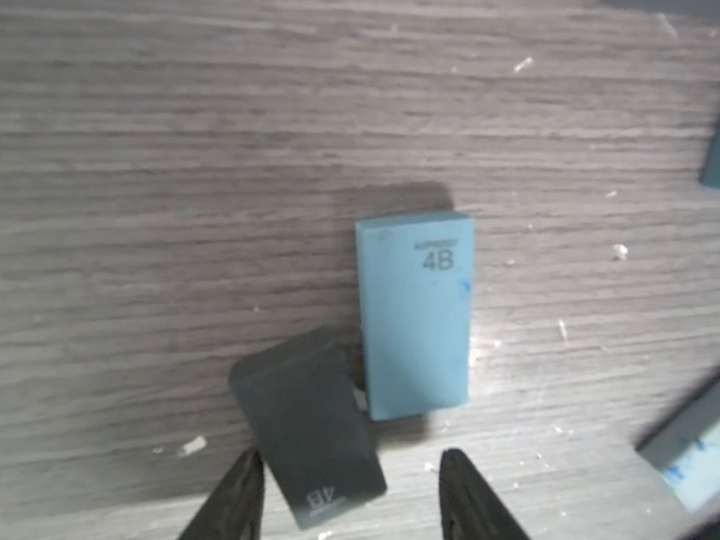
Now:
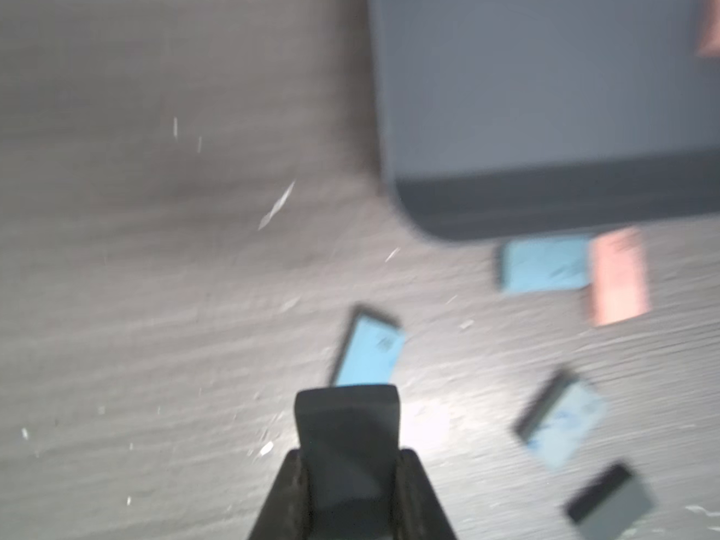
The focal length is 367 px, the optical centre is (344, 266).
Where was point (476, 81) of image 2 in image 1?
out of view
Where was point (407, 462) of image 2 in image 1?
on the gripper
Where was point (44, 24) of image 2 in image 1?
out of view
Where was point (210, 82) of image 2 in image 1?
out of view
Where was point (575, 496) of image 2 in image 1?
[683, 535]
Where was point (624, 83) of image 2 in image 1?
out of view
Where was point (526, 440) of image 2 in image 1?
[660, 462]
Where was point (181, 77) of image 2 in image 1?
out of view
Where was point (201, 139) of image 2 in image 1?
out of view
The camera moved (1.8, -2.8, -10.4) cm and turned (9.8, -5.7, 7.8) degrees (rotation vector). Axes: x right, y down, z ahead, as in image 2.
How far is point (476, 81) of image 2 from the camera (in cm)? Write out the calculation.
Same point in image 1: out of view, so can't triangulate
Depth ≈ 17.8 cm
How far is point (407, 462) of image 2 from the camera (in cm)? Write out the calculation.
Same point in image 1: it moves with the camera, so can't triangulate
Depth ≈ 8.6 cm
